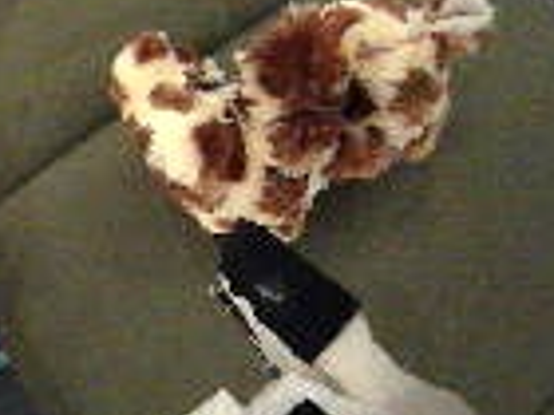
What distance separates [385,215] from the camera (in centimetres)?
20.2

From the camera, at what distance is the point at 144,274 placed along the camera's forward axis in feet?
0.576

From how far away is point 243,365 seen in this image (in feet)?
0.613

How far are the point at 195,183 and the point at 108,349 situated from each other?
147 mm

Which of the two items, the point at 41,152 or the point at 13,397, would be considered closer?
the point at 41,152

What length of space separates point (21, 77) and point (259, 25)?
0.188 m

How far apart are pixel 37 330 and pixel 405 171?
0.914ft

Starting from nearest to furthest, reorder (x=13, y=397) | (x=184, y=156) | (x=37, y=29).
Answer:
(x=184, y=156) → (x=37, y=29) → (x=13, y=397)

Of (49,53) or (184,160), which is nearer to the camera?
(184,160)

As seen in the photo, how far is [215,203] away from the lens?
117 mm

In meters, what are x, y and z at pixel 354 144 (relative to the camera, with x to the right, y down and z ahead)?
(0.033, -0.025, 0.129)

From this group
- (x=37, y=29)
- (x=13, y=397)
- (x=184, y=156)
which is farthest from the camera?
(x=13, y=397)

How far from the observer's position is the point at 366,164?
144 millimetres

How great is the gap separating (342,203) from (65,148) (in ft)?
0.624

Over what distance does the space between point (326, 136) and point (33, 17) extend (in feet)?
0.776

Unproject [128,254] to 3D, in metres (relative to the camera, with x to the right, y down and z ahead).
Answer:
(-0.090, 0.033, 0.174)

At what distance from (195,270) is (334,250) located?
3.34 inches

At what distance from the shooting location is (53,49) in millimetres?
156

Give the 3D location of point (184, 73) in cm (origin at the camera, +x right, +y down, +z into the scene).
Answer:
(-3.4, -5.3, 10.8)

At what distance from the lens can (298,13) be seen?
0.257 ft

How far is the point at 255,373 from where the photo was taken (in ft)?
0.620

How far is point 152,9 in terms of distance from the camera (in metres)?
0.171

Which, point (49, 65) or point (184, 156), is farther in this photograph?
point (49, 65)
